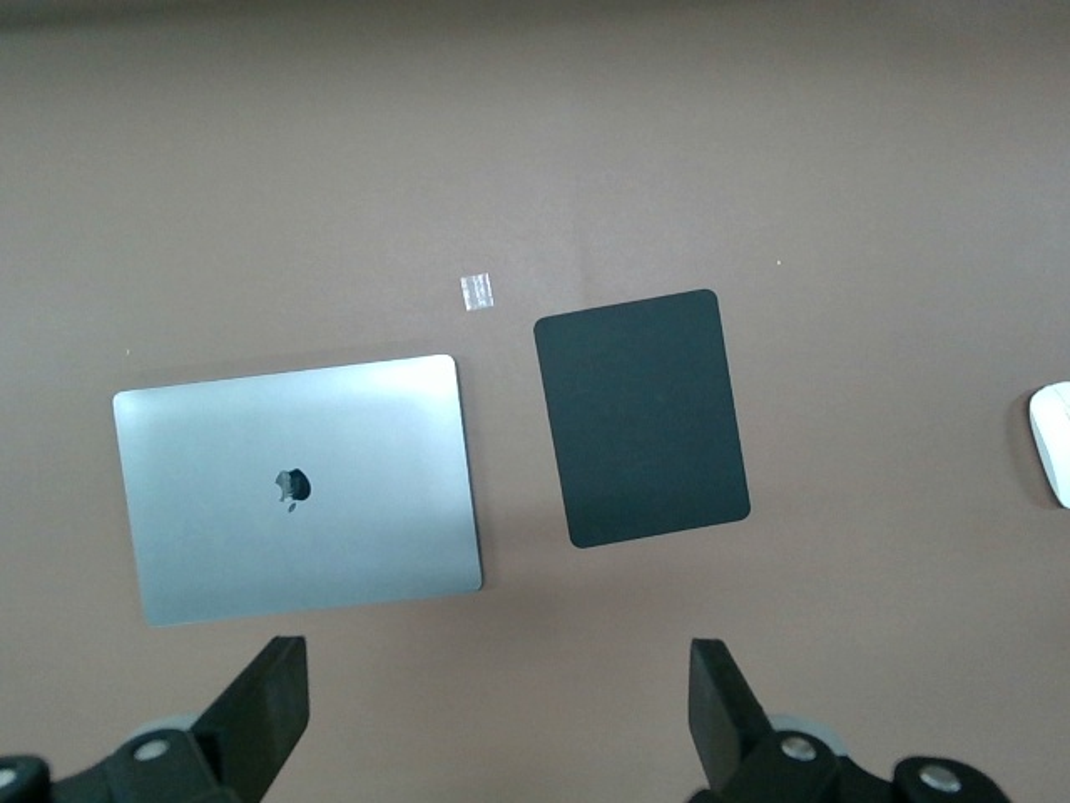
Before the grasp: does the silver laptop fit within a 10 cm grip aperture?
Options: Yes | No
Answer: No
Please tell me how long the silver laptop is.
Options: 30.5 cm | 61.5 cm
Answer: 30.5 cm
the depth at the silver laptop?
Options: 96.6 cm | 164.0 cm | 56.9 cm
Answer: 56.9 cm
